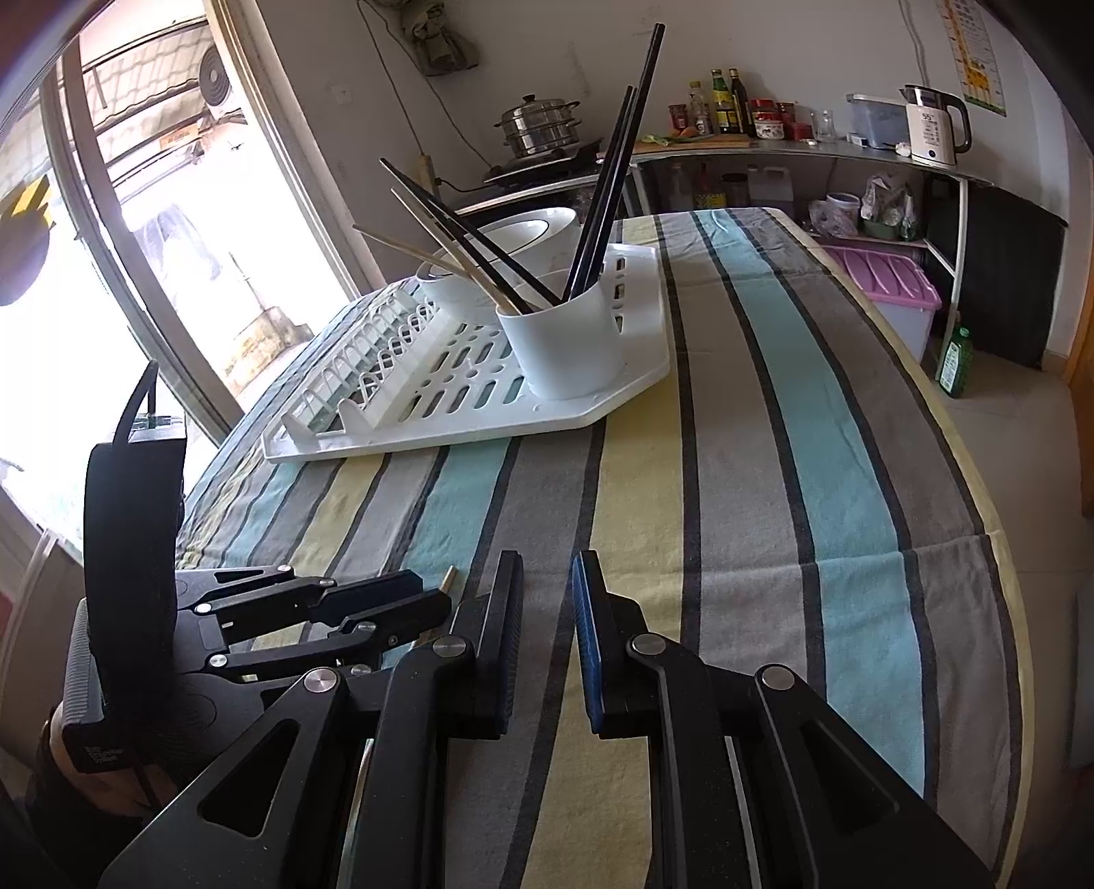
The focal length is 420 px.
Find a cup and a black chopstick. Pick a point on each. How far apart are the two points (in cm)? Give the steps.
Cup: pixel (567, 347), depth ≈ 23.1 cm
Black chopstick: pixel (419, 193), depth ≈ 23.6 cm
Offset across the image ≈ 15.3 cm
Depth offset = 23.6 − 23.1 = 0.5 cm
Distance = √(offset across the image² + depth offset²) = √(15.3² + 0.5²) = 15.3 cm
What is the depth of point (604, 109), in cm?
114.1
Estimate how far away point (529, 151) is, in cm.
111.1
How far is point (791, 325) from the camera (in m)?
0.259
